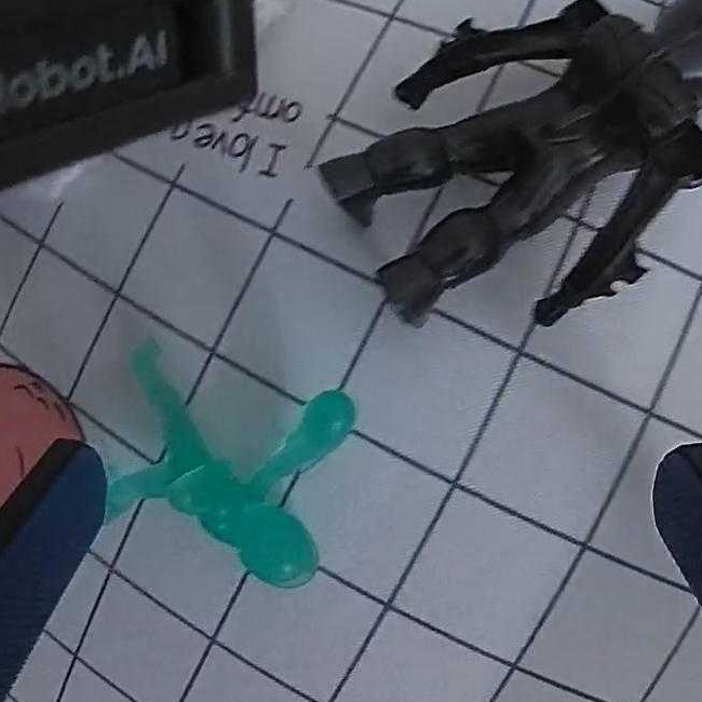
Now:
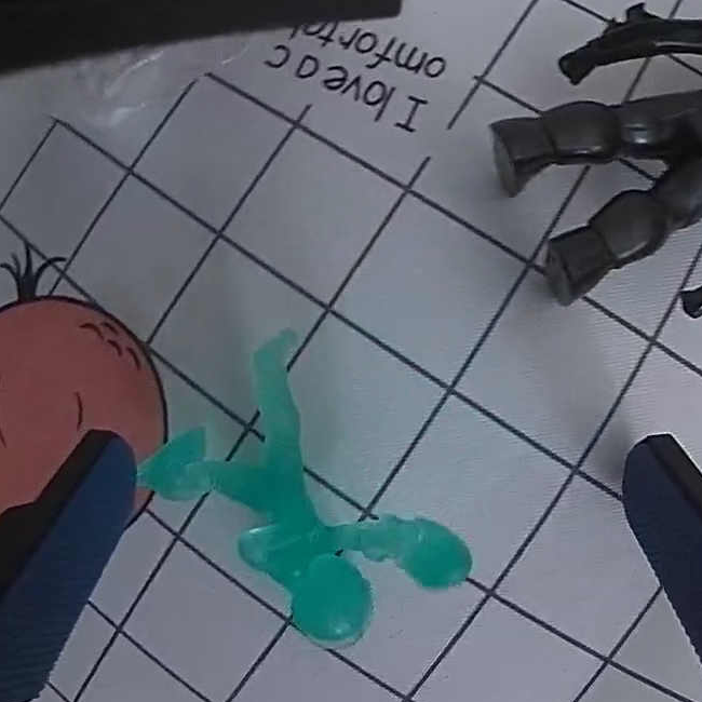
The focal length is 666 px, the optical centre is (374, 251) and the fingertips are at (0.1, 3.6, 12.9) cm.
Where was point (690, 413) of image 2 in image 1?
[570, 418]
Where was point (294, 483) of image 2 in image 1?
[201, 515]
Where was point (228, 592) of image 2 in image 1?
[160, 616]
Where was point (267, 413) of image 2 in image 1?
[172, 451]
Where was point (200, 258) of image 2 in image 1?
[103, 317]
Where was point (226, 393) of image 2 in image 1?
[136, 437]
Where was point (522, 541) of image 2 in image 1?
[409, 558]
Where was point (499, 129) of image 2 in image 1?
[325, 169]
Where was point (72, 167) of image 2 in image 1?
out of view
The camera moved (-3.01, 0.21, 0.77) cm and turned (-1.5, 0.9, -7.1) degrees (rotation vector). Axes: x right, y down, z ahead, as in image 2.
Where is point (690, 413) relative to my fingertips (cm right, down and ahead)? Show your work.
Match in image 1: (570, 418)
Lens distortion: too large to triangulate
Depth by eye ≈ 11.7 cm
Right of the camera ≈ 6.2 cm
Down from the camera ≈ 3.2 cm
From the fingertips = (right, down, depth) − fingertips = (6.2, 3.2, 11.7) − (0.1, 3.6, 12.9) = (6.1, -0.4, -1.2) cm
Between the fingers? no
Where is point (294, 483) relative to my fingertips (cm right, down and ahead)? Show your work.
Match in image 1: (201, 515)
Lens distortion: too large to triangulate
Depth by eye ≈ 12.6 cm
Right of the camera ≈ -1.6 cm
Down from the camera ≈ 4.6 cm
From the fingertips = (right, down, depth) − fingertips = (-1.6, 4.6, 12.6) − (0.1, 3.6, 12.9) = (-1.7, 1.0, -0.3) cm
Between the fingers? yes
